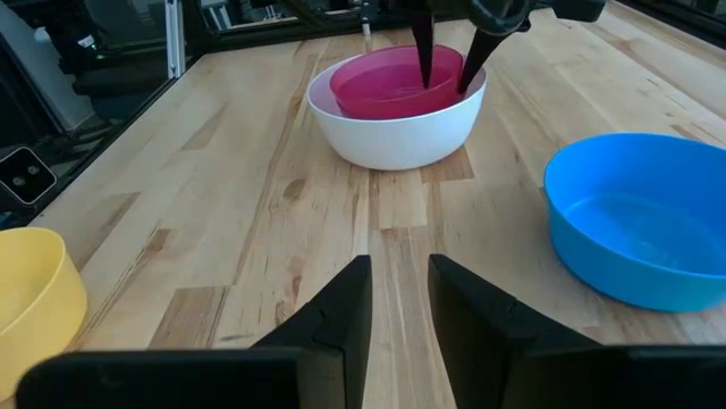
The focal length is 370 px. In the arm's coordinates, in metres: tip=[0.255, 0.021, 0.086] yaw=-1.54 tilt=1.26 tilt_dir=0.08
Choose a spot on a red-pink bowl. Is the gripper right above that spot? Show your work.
Red-pink bowl: at (377, 84)
Going straight down, the gripper lands: below the image
Offset right in the image ≈ -0.008 m
Offset up in the image ≈ 0.312 m
Image right, in the arm's axes = (cos(yaw), sin(yaw)) = (cos(-1.54), sin(-1.54)) = (0.031, -1.000)
Image up, in the arm's axes = (-sin(yaw), cos(yaw)) = (1.000, 0.031)
Move = offset right × image right + offset up × image up = -0.008 × (0.031, -1.000) + 0.312 × (1.000, 0.031) = (0.312, 0.018) m
Goal = tip + move = (0.255, 0.021) + (0.312, 0.018) = (0.567, 0.039) m
Distance to move = √(0.312² + 0.018²) = 0.313 m
Lined up (within 0.02 m)? 0.313 ≥ 0.02, so no
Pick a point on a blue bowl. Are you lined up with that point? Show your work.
Blue bowl: at (636, 183)
Going straight down, the gripper lands: below the image
Offset right in the image ≈ 0.167 m
Offset up in the image ≈ 0.136 m
Image right, in the arm's axes = (cos(yaw), sin(yaw)) = (cos(-1.54), sin(-1.54)) = (0.031, -1.000)
Image up, in the arm's axes = (-sin(yaw), cos(yaw)) = (1.000, 0.031)
Move = offset right × image right + offset up × image up = 0.167 × (0.031, -1.000) + 0.136 × (1.000, 0.031) = (0.141, -0.163) m
Goal = tip + move = (0.255, 0.021) + (0.141, -0.163) = (0.396, -0.142) m
Distance to move = √(0.141² + (-0.163)²) = 0.216 m
Lined up (within 0.02 m)? 0.216 ≥ 0.02, so no
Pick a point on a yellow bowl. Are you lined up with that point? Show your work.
Yellow bowl: at (28, 268)
Going straight down, the gripper lands: below the image
Offset right in the image ≈ -0.266 m
Offset up in the image ≈ 0.101 m
Image right, in the arm's axes = (cos(yaw), sin(yaw)) = (cos(-1.54), sin(-1.54)) = (0.031, -1.000)
Image up, in the arm's axes = (-sin(yaw), cos(yaw)) = (1.000, 0.031)
Move = offset right × image right + offset up × image up = -0.266 × (0.031, -1.000) + 0.101 × (1.000, 0.031) = (0.093, 0.269) m
Goal = tip + move = (0.255, 0.021) + (0.093, 0.269) = (0.348, 0.290) m
Distance to move = √(0.093² + 0.269²) = 0.285 m
Lined up (within 0.02 m)? 0.285 ≥ 0.02, so no
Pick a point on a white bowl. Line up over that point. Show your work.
White bowl: at (389, 143)
Going straight down, the gripper lands: below the image
Offset right in the image ≈ -0.001 m
Offset up in the image ≈ 0.186 m
Image right, in the arm's axes = (cos(yaw), sin(yaw)) = (cos(-1.54), sin(-1.54)) = (0.031, -1.000)
Image up, in the arm's axes = (-sin(yaw), cos(yaw)) = (1.000, 0.031)
Move = offset right × image right + offset up × image up = -0.001 × (0.031, -1.000) + 0.186 × (1.000, 0.031) = (0.186, 0.007) m
Goal = tip + move = (0.255, 0.021) + (0.186, 0.007) = (0.441, 0.028) m
Distance to move = √(0.186² + 0.007²) = 0.186 m
Lined up before the move (within 0.02 m)? 0.186 ≥ 0.02, so no
